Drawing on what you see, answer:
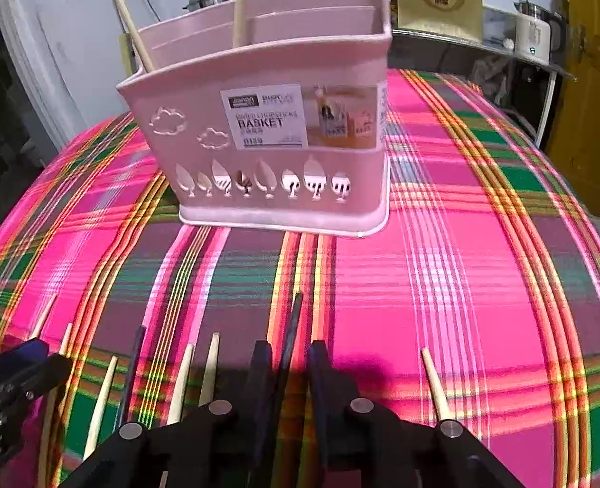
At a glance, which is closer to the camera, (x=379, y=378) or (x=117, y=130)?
(x=379, y=378)

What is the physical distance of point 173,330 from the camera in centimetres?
13.9

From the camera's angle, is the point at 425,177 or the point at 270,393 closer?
the point at 270,393

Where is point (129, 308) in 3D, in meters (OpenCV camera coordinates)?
(-0.103, 0.037, 0.152)

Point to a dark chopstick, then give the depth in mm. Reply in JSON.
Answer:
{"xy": [291, 339], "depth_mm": 129}

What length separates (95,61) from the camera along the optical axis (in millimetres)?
781

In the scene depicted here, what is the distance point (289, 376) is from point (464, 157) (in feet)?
0.71

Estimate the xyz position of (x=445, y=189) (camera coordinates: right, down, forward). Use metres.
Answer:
(0.102, -0.040, 0.186)

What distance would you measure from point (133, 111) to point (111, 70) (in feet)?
3.98

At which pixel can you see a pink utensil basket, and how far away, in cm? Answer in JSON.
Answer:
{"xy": [269, 119], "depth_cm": 12.8}

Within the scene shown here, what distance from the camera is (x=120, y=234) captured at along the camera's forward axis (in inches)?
7.98

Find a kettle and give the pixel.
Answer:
(535,30)

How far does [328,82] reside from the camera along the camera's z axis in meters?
0.11

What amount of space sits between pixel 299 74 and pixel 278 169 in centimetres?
5.6

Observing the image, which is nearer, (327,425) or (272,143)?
(327,425)

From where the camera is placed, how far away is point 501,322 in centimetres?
11.7

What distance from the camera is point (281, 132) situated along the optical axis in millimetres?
132

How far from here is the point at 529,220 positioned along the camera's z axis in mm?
158

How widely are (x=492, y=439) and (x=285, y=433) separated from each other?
9.0 centimetres

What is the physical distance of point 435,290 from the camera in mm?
135
